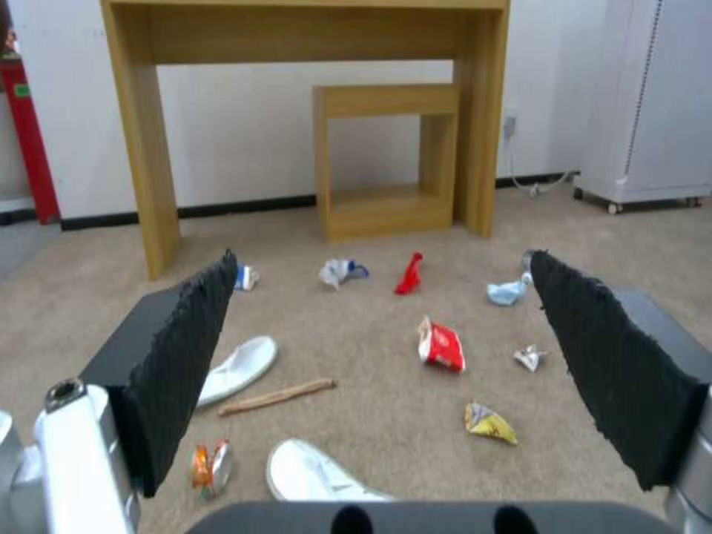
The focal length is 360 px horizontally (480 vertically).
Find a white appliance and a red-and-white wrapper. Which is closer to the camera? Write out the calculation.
White appliance: pixel (649, 134), depth ≈ 162.8 cm
Red-and-white wrapper: pixel (438, 347), depth ≈ 85.0 cm
Compare the depths: 85.0 < 162.8
Closer to the camera: red-and-white wrapper
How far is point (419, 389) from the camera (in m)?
0.804
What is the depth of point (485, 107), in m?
1.429
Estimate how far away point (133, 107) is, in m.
1.141
